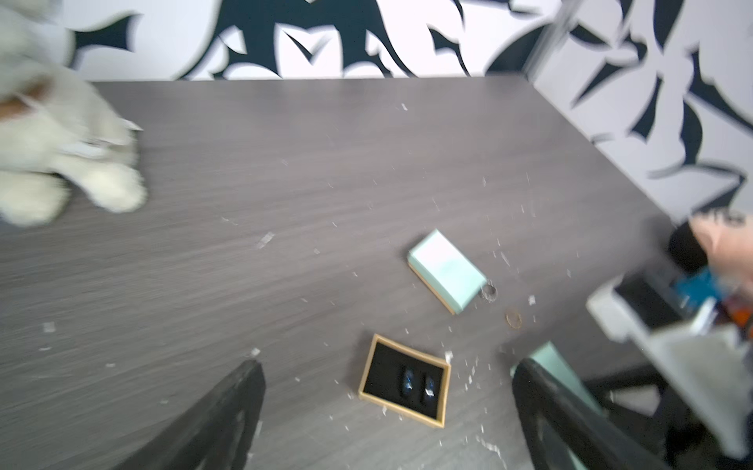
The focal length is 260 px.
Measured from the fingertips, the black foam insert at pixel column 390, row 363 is 16.8 cm away.
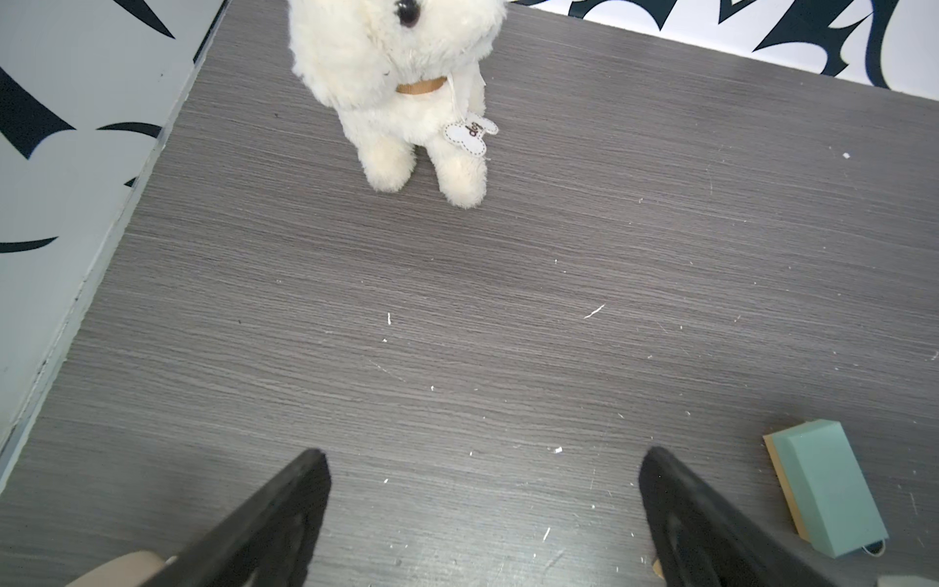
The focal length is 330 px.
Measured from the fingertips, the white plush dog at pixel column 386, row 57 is 18.1 cm away.
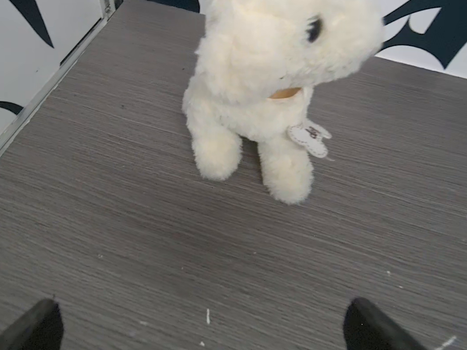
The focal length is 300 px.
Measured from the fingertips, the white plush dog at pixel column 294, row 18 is 13.9 cm away.
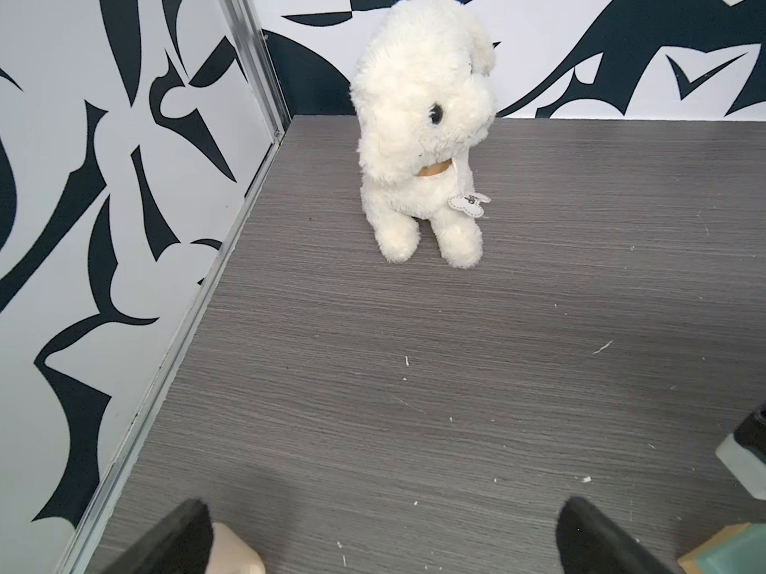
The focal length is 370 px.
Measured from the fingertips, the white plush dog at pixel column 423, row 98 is 26.2 cm away.
